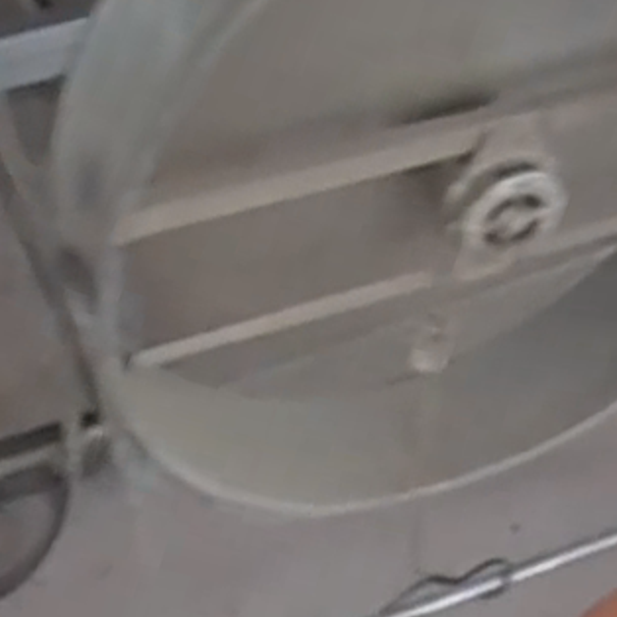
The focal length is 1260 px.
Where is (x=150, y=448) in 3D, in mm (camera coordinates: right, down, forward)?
(-157, 139, 1256)

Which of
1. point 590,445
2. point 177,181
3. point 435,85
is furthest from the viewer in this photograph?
point 590,445

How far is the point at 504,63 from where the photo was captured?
1.31 meters

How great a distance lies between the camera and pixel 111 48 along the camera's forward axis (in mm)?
1086

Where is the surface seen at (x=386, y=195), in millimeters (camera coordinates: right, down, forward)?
(71, -103, 1150)

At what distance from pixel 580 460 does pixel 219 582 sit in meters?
0.51

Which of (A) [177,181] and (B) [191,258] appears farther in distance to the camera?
(B) [191,258]

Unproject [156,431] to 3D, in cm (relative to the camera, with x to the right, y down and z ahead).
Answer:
(-15.0, 12.0, 124.7)

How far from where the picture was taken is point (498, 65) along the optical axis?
1307mm

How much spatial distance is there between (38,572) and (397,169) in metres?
0.85

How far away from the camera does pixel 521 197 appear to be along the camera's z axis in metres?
1.18

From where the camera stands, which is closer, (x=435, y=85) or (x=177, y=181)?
(x=177, y=181)

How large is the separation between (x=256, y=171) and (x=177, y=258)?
5.36 inches

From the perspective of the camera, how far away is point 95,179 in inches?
46.62

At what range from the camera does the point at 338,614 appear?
1672 millimetres

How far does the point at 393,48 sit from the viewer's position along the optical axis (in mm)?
1230

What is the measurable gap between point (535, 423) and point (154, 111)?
0.75 metres

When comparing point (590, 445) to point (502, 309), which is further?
point (590, 445)

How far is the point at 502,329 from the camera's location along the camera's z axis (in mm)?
1565

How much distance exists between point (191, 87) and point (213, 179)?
0.465 ft

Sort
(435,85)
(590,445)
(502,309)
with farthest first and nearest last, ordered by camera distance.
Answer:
1. (590,445)
2. (502,309)
3. (435,85)

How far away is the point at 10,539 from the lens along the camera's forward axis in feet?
5.54

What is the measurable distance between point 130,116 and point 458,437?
704 millimetres
